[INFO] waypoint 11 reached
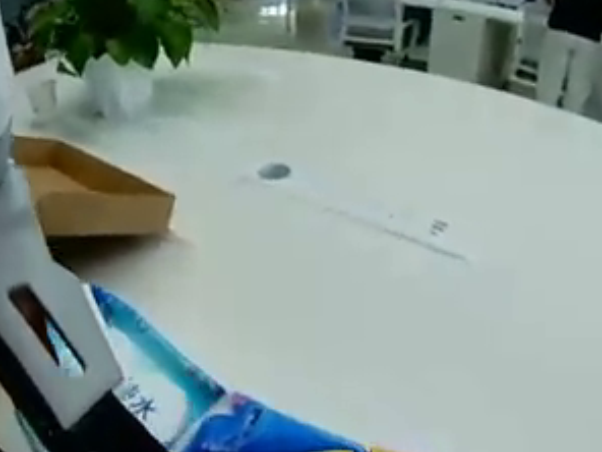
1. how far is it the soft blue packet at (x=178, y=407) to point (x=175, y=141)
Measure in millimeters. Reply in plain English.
It's about 486mm.
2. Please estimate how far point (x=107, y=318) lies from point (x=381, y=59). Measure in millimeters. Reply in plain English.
About 3285mm.
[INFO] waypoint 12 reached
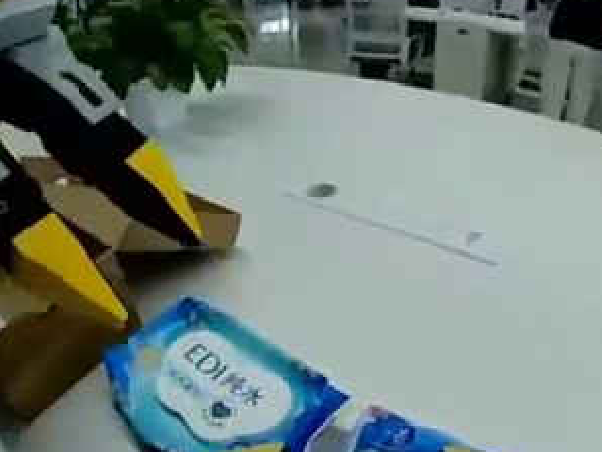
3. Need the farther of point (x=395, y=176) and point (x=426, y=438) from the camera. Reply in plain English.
Point (x=395, y=176), I'd say.
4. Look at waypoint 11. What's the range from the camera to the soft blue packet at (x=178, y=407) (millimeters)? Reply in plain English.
Approximately 230mm.
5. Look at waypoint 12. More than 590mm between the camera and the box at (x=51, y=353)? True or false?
false
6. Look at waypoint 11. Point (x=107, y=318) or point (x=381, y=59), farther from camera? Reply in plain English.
Point (x=381, y=59) is the more distant one.
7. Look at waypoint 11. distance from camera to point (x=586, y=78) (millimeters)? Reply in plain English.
Somewhere near 2044mm.
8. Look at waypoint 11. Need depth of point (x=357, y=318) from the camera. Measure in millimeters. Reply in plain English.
Somewhere near 326mm.
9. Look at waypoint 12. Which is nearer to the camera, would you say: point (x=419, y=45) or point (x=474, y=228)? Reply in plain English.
The closer one is point (x=474, y=228).
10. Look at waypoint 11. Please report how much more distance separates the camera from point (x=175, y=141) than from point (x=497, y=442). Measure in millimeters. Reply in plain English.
Depth difference is 413mm.
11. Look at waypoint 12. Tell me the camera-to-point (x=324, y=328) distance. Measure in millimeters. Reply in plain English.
Close to 374mm.
